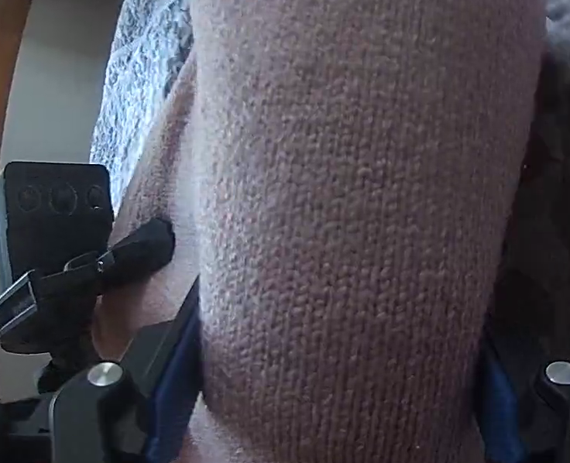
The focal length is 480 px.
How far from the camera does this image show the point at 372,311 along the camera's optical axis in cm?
8.1

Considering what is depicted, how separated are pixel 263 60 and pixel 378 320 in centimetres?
5.2

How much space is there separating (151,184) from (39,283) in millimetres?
67

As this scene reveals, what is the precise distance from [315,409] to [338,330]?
16 millimetres

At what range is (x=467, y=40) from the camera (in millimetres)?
81

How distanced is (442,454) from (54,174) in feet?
0.849

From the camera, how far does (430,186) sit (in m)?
0.082

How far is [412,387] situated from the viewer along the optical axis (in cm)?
8.3

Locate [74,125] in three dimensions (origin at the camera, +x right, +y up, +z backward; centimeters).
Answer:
(-71.2, 33.1, -145.4)

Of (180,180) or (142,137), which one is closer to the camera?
(180,180)

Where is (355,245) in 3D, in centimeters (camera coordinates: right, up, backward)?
(1.2, -0.2, -8.1)

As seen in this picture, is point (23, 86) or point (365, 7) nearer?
point (365, 7)

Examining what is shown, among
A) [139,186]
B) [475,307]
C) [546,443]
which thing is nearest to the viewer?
[546,443]

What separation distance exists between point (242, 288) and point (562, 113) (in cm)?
13.1

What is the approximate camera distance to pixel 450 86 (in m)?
0.081

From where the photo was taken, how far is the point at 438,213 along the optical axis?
0.270ft

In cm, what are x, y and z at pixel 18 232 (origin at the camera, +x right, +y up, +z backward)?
(-15.0, -0.6, -23.8)

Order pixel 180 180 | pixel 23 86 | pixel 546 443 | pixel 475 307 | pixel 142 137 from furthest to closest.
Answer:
pixel 23 86 → pixel 142 137 → pixel 180 180 → pixel 475 307 → pixel 546 443

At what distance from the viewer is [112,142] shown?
0.857 m

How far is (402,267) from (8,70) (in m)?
1.652

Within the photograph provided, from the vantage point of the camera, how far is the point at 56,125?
1.425 m

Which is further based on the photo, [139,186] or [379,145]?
[139,186]

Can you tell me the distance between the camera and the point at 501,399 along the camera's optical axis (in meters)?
0.078
